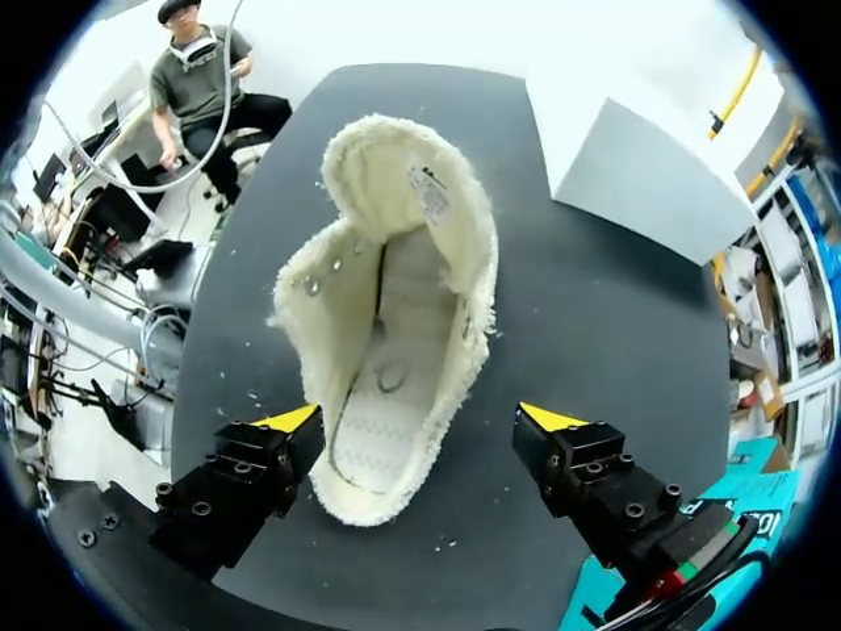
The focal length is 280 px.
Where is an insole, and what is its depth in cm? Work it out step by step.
Pixel: (392, 393)
Endpoints: (367, 351), (440, 371)
Size in pixels = √((440 − 367)² + (371 − 351)²) = 76 px
Real size ≈ 5.3 cm
Depth = focal length × real size / size in pixels = 280 × 5.3 / 76 = 19.5 cm
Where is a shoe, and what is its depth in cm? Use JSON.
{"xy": [384, 301], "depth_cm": 20.9}
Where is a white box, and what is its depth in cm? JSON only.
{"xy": [628, 161], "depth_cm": 18.1}
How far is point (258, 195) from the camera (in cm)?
25.7
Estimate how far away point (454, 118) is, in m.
0.31
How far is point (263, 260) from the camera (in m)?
0.23
